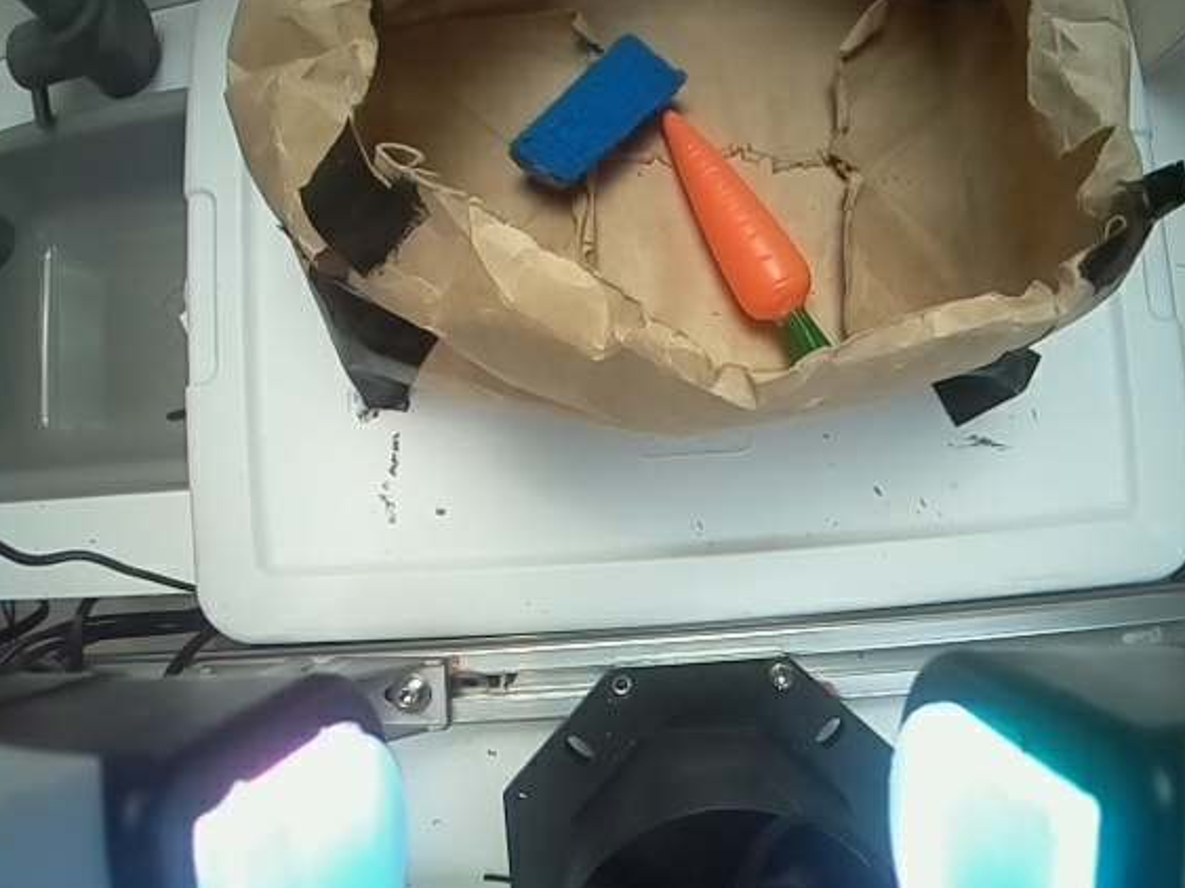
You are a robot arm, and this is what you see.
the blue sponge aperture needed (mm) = 28
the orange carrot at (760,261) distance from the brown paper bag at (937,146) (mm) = 97
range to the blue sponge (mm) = 259
